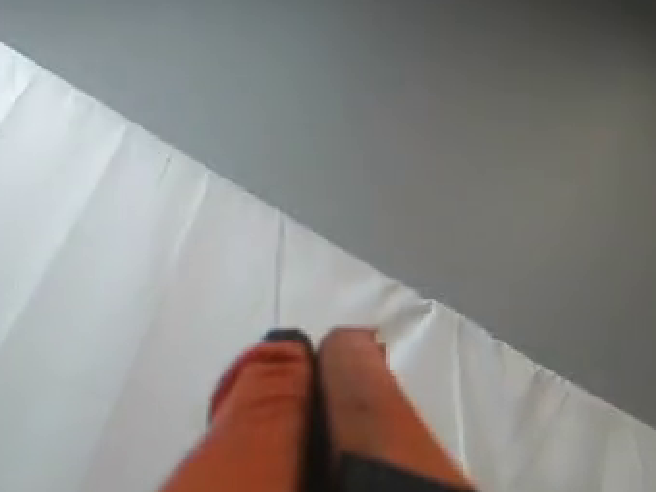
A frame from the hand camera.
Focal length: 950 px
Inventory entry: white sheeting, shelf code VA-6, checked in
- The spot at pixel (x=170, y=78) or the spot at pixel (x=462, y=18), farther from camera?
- The spot at pixel (x=462, y=18).
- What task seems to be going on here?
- Possibly reaching toward creased white material
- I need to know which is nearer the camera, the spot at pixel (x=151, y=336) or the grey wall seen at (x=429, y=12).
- The spot at pixel (x=151, y=336).
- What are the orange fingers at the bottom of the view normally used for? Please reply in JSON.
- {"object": "orange gripper fingers", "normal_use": "grasping and holding things"}
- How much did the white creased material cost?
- Can't tell from the photo
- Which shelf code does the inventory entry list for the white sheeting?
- The entry lists shelf code VA-6.
